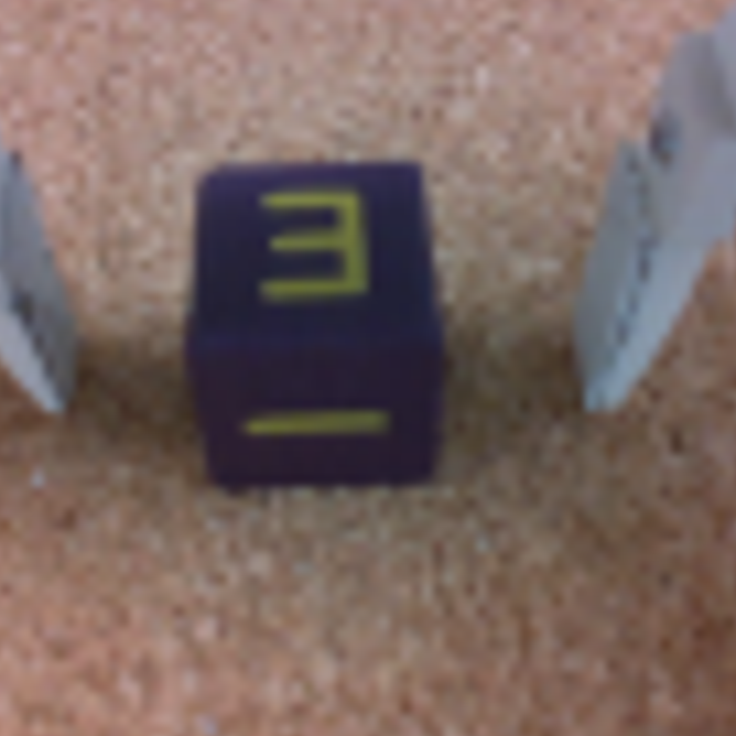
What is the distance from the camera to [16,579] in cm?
16.7

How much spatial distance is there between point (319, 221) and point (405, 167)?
0.056 feet

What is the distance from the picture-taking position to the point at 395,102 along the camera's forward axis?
0.768 ft

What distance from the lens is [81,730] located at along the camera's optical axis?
0.501 ft

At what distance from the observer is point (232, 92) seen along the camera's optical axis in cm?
23.7

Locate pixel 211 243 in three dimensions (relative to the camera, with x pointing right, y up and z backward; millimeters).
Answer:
(-22, 18, -160)

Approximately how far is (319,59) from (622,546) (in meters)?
0.13

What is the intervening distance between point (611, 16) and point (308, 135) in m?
0.08

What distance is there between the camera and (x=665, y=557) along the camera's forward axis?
6.58 inches

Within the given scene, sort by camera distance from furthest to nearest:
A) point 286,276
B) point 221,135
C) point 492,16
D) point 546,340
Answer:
1. point 492,16
2. point 221,135
3. point 546,340
4. point 286,276

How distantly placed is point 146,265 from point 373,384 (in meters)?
0.07

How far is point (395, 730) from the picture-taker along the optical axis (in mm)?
152

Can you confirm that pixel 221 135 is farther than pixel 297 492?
Yes

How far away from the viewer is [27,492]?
0.578 ft

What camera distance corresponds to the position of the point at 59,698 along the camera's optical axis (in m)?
0.16

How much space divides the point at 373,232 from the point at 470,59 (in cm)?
9.6

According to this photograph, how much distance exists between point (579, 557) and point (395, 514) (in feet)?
0.09

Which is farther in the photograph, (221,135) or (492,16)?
(492,16)

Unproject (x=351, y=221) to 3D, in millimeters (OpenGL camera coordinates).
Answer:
(-2, 21, -162)

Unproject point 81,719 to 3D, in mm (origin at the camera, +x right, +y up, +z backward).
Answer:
(-38, -47, -154)

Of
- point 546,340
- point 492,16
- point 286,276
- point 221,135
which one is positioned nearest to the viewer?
point 286,276

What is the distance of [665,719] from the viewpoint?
0.500 feet

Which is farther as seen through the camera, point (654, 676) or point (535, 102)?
point (535, 102)
